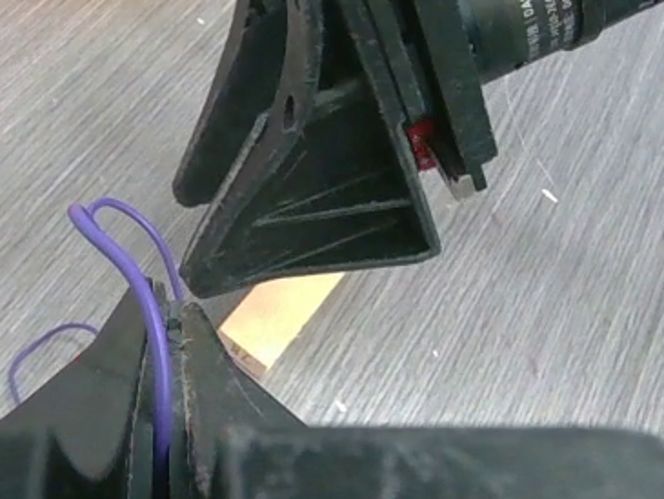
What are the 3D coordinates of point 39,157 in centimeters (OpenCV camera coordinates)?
(-13.1, -4.1, 33.6)

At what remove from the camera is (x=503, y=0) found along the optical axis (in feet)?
0.702

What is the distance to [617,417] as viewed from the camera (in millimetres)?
354

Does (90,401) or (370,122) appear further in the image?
(370,122)

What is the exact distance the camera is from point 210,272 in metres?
0.246

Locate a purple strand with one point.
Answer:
(148,299)

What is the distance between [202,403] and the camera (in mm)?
91

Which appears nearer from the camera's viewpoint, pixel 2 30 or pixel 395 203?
pixel 395 203

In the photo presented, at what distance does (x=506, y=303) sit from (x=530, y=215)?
0.052m

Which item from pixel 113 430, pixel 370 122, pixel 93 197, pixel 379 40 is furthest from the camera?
pixel 93 197

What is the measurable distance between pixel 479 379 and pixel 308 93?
186 mm

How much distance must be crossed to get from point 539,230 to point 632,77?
5.19 inches

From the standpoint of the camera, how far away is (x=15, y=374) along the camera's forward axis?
287 mm

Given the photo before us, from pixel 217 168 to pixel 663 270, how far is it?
9.06 inches

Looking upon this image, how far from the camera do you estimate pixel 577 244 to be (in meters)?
0.395

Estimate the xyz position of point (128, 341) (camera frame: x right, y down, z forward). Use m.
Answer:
(-0.030, 0.013, 0.111)

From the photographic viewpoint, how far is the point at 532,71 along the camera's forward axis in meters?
0.448

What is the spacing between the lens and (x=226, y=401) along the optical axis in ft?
0.301
